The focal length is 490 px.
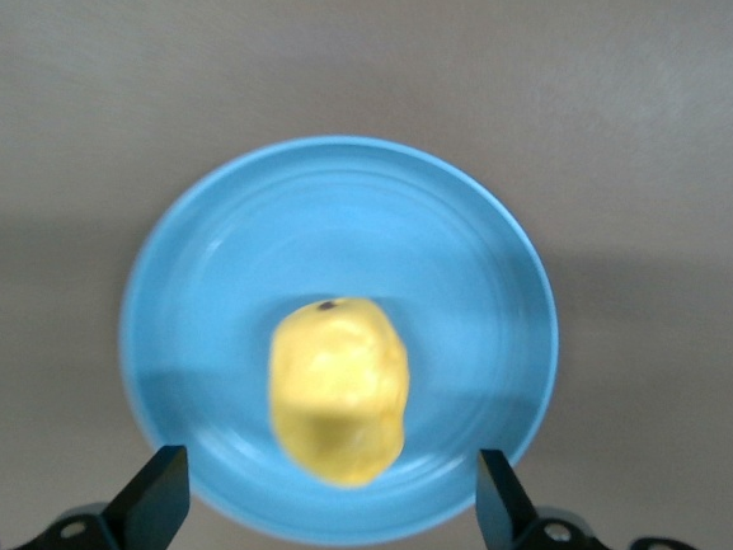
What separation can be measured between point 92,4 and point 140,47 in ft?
0.085

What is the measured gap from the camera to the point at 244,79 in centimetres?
22.2

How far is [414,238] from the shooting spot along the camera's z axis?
0.766 feet

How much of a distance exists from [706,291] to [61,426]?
34.0cm

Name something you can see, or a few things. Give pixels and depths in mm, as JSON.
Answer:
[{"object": "plate", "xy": [468, 267], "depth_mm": 235}, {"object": "potato", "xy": [339, 390], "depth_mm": 198}]

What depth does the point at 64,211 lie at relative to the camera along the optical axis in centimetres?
23.3

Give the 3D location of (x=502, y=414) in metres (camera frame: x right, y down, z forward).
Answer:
(0.068, 0.070, 0.244)

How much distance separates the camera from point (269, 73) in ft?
0.727

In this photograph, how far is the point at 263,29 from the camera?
0.714 ft

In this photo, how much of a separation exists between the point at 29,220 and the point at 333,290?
148 millimetres

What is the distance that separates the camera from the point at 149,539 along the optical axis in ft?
0.401

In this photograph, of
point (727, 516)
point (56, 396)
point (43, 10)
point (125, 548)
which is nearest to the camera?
point (125, 548)

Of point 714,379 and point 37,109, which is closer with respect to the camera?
point 37,109

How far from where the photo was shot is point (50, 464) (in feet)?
0.852

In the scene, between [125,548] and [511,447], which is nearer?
[125,548]

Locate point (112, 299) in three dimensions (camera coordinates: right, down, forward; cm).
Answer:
(-12.5, 1.2, 24.2)

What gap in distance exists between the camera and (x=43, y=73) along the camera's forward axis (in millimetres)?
220

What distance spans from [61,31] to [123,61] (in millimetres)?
29
